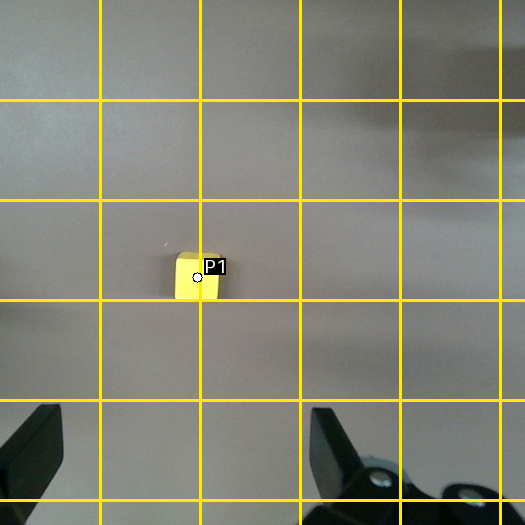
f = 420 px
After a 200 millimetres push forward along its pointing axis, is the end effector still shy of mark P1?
yes

